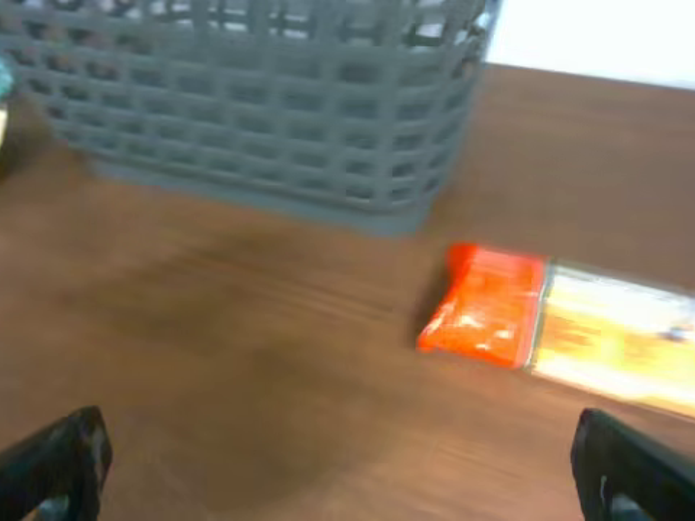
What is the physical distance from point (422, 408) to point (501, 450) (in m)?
0.049

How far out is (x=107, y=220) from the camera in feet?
1.291

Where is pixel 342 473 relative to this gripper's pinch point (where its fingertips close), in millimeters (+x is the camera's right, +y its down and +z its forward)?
(-1, 82, 162)

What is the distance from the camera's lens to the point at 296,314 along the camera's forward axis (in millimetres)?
328

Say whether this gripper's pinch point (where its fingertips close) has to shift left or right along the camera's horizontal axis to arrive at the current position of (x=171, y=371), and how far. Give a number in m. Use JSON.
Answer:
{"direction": "left", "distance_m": 0.111}

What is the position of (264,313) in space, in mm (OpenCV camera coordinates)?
(-58, 37, 329)

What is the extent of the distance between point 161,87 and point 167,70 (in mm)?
17

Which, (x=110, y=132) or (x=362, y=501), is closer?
(x=362, y=501)

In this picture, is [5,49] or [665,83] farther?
[665,83]

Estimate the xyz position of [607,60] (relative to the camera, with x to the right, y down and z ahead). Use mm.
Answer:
(300, -232, 541)

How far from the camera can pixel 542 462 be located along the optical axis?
25.9cm

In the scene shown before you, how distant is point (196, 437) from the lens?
270 millimetres

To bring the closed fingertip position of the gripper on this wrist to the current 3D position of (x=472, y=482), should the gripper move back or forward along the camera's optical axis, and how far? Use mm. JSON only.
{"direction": "forward", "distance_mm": 158}

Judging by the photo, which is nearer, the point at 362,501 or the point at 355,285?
the point at 362,501

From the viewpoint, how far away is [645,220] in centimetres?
38.9

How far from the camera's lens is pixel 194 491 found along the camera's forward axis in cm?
25.1

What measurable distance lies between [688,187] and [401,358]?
31.8 centimetres

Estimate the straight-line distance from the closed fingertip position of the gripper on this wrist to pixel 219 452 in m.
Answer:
0.199

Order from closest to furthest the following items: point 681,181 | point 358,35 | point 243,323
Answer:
point 358,35, point 243,323, point 681,181

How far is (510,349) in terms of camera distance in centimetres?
28.2

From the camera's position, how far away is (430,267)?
356mm

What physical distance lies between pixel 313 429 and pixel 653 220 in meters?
0.324

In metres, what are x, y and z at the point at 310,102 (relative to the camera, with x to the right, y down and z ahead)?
(-0.022, -0.095, 0.280)

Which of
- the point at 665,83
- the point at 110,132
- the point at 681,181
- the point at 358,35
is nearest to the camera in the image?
the point at 358,35

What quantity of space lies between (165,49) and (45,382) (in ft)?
0.727

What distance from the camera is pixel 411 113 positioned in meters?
0.274

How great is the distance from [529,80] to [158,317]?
0.482 m
